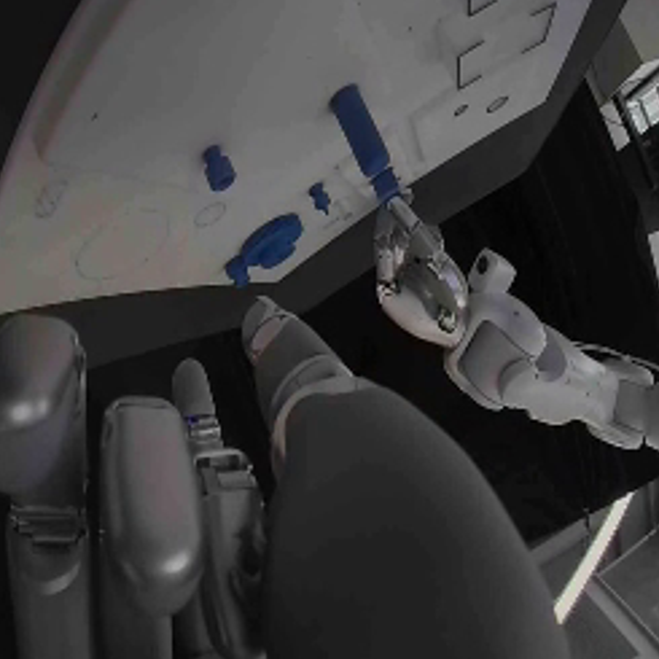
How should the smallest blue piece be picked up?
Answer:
Gently, with a fingertip pinch
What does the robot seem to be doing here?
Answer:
It seems to be handling blue parts on a white surface marked with outlines, perhaps to sort or place them.
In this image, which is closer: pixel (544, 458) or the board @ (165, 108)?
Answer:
the board @ (165, 108)
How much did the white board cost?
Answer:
I can't tell the board's price from the photo.
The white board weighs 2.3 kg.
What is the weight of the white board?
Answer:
The white board weighs 2.3 kg.
